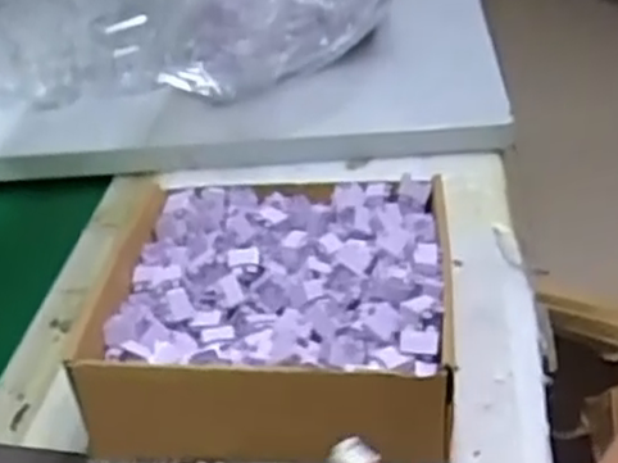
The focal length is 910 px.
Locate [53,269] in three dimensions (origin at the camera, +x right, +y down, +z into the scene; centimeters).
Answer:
(-23.9, 3.6, 84.5)

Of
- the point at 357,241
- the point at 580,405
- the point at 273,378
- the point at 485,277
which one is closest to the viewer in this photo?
the point at 273,378

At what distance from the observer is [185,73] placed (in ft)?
2.488

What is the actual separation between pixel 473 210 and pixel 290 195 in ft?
0.550

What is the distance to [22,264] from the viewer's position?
83.5 centimetres

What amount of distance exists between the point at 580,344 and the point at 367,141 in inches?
19.02

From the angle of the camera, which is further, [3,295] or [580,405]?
[580,405]

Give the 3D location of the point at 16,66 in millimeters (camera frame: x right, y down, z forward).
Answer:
(-309, -174, 943)

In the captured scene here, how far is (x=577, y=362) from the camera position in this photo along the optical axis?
1.101m

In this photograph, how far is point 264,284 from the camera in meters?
0.563

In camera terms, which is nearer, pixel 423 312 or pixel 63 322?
pixel 423 312

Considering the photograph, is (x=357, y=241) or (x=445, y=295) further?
(x=357, y=241)

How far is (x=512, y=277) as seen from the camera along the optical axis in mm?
636

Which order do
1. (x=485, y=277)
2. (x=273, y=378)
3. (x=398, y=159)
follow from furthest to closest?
1. (x=398, y=159)
2. (x=485, y=277)
3. (x=273, y=378)

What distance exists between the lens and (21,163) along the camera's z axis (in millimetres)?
817

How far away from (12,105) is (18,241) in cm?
15.9

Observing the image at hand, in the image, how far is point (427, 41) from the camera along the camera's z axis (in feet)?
3.160

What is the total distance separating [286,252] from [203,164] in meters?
0.250

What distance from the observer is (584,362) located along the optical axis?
3.621ft

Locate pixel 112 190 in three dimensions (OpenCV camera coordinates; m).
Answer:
(-0.174, -0.036, 0.799)

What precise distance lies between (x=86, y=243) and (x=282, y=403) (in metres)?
0.302

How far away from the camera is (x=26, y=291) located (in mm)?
844

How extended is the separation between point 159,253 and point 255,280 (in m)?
0.073
